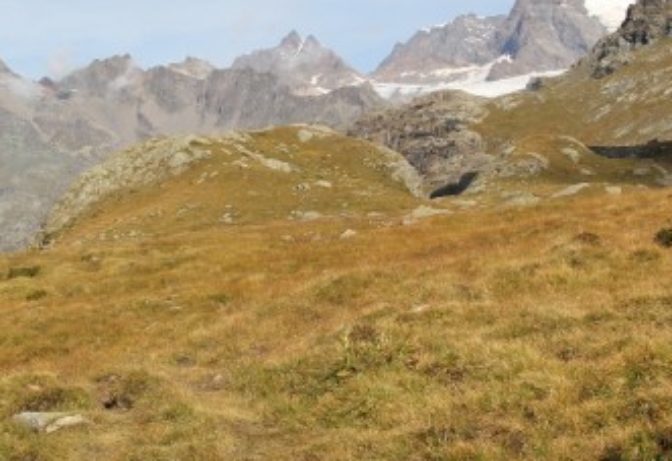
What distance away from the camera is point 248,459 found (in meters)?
15.1

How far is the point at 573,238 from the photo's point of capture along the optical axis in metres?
28.4

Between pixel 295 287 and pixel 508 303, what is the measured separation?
1169cm

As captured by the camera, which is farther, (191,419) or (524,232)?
(524,232)

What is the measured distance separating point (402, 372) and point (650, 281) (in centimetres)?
755

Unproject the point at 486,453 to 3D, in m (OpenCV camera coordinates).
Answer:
(2.12, 3.11, 11.56)

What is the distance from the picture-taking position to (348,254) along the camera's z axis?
134 feet

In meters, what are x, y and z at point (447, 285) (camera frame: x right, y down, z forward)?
(3.45, 1.67, 25.19)

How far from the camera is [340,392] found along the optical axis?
17.6 m

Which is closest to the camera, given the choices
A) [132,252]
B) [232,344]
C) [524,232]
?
[232,344]

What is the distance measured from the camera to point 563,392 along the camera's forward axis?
1372 centimetres

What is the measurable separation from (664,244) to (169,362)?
15294 millimetres

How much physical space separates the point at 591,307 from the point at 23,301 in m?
31.9

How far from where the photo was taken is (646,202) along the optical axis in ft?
126

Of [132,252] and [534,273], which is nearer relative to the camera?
[534,273]

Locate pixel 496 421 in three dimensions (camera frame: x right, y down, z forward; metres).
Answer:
(2.58, 3.04, 13.18)

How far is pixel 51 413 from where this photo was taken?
20044 mm

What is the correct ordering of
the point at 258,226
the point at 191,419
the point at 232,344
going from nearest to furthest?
the point at 191,419
the point at 232,344
the point at 258,226

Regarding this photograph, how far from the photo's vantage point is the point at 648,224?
98.0 feet

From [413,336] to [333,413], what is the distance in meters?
3.85

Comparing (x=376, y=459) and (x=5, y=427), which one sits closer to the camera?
(x=376, y=459)

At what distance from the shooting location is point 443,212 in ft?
187

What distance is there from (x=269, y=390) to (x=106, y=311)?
1874 cm
